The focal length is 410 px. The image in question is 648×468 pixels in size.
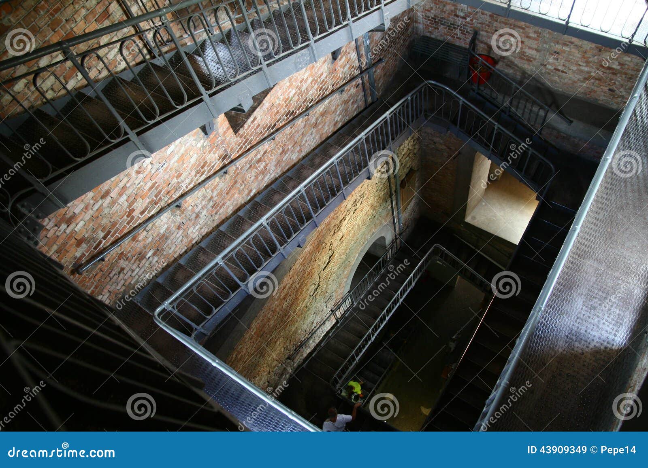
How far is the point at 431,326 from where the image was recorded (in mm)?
12203

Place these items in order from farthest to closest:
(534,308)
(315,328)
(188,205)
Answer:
(315,328) → (188,205) → (534,308)

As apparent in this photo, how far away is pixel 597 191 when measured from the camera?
3.57 metres

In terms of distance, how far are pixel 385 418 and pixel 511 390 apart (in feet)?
25.9

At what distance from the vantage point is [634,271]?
3820mm

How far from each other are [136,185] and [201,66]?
1677mm

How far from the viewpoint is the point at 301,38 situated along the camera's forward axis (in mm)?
5242

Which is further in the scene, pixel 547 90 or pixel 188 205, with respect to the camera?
pixel 547 90

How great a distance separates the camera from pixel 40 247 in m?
4.47

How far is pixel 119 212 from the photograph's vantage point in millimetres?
5152

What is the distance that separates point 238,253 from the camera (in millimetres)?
6051

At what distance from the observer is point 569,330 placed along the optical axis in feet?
12.3

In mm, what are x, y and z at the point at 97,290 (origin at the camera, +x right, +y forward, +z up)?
(-2933, 5336, -730)

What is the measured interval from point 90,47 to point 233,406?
4.22 meters

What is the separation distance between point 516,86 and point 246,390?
667cm

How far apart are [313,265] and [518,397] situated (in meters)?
5.34

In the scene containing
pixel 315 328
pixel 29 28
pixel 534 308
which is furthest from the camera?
pixel 315 328

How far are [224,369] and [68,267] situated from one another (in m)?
2.51

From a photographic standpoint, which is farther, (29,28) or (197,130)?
(197,130)

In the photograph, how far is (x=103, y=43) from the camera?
4.66 meters

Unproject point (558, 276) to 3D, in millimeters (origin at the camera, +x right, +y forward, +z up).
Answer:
(1916, 3359, -344)

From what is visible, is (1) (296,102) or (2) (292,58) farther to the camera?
(1) (296,102)

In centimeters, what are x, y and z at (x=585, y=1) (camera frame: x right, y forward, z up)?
(379, 597, 338)
